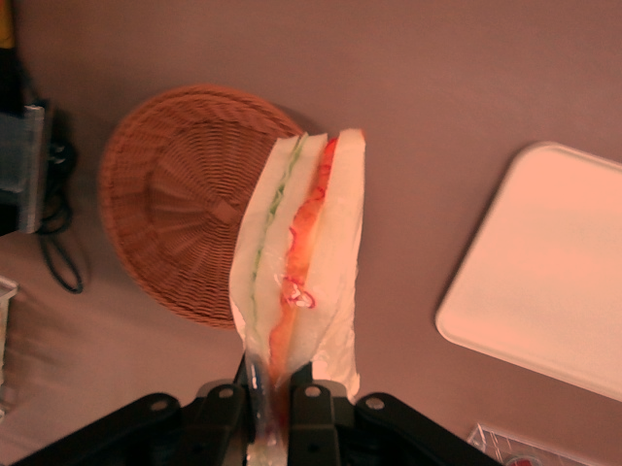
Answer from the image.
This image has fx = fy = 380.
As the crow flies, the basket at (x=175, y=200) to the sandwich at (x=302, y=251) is 384 mm.
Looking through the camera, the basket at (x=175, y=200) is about 483 mm away.
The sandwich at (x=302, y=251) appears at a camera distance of 144 mm.
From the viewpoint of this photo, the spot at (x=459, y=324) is 491 mm away.
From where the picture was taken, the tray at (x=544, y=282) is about 453 mm away.
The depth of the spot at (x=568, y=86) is 381 mm.
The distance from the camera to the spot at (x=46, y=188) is 486 mm.
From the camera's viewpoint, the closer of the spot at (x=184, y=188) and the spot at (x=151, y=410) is the spot at (x=151, y=410).
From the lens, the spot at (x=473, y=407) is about 536 mm away.
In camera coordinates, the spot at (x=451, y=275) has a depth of 473 mm.
